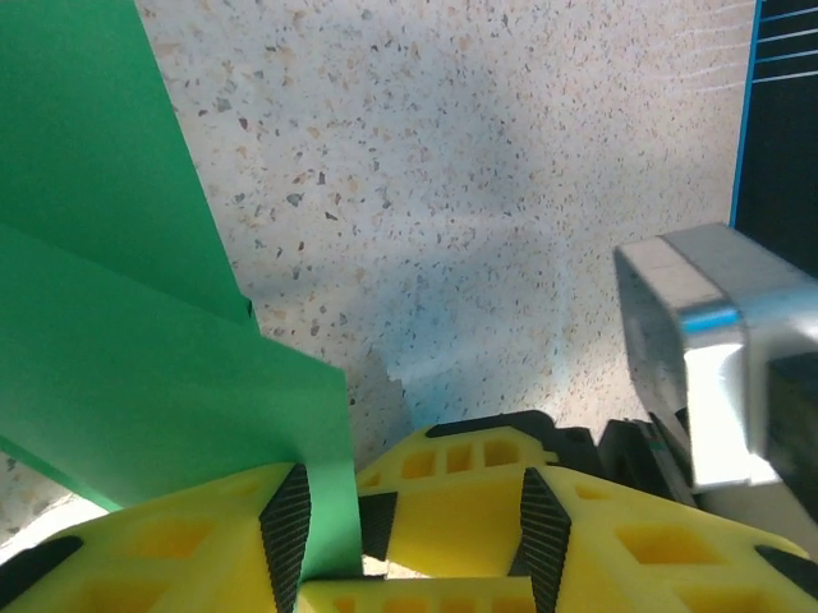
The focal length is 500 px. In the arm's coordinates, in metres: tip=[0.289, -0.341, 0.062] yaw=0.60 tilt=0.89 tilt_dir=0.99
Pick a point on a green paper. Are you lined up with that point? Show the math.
Green paper: at (137, 392)
Going straight down, the gripper lands at: (265, 417)
Gap right in the picture ≈ -0.037 m
Gap up in the picture ≈ 0.022 m
Picture right, in the arm's axes = (cos(yaw), sin(yaw)) = (cos(0.60), sin(0.60)) = (0.825, 0.565)
Picture up, in the arm's axes = (-sin(yaw), cos(yaw)) = (-0.565, 0.825)
Move = gap right × picture right + gap up × picture up = -0.037 × (0.825, 0.565) + 0.022 × (-0.565, 0.825) = (-0.043, -0.003) m
New position = tip + move = (0.289, -0.341) + (-0.043, -0.003) = (0.246, -0.344) m
Length of the move = √((-0.043)² + (-0.003)²) = 0.043 m
Lined up (within 0.02 m)? 0.043 ≥ 0.02, so no
